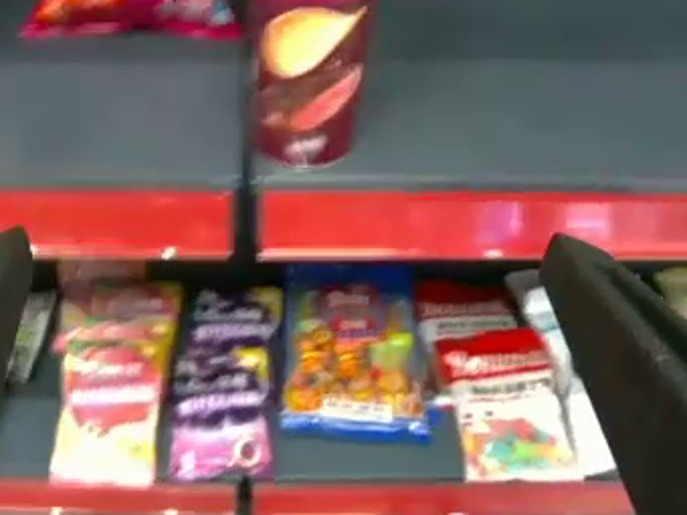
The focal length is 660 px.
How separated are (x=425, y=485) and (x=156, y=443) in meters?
0.290

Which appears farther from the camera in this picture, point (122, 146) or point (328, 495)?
point (328, 495)

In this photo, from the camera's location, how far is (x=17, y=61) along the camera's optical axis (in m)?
0.462

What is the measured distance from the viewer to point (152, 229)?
1.247 feet

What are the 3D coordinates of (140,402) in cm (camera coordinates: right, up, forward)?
(-22.0, -16.1, 68.9)

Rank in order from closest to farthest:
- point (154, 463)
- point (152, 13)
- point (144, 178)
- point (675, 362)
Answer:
point (675, 362)
point (144, 178)
point (152, 13)
point (154, 463)

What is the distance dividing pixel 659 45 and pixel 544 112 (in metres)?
0.149

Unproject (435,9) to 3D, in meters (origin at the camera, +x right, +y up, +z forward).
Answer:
(0.074, 0.202, 0.561)

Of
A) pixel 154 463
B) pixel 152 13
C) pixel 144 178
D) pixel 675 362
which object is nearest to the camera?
pixel 675 362

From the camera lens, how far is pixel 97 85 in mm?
445

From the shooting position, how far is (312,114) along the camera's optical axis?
0.370 meters

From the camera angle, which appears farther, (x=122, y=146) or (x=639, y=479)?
(x=122, y=146)

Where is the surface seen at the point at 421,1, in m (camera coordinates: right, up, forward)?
(0.063, 0.212, 0.568)

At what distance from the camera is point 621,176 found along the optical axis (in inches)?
16.16

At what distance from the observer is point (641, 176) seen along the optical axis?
412mm

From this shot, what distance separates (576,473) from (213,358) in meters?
0.415

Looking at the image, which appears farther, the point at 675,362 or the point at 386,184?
the point at 386,184

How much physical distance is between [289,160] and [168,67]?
14.7 cm

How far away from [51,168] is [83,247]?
5.1 centimetres

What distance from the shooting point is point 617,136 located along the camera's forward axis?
44.3 cm

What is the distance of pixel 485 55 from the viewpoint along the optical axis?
50.9cm

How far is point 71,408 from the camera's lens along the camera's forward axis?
0.682m

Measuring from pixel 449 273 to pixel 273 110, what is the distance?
22.03 inches
